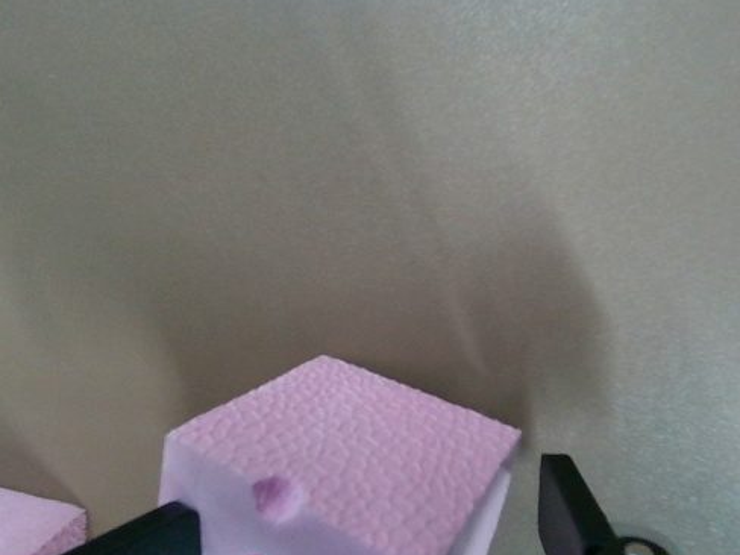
### Robot, is the pink block at (348, 490) under 3 centimeters from your finger tips?
no

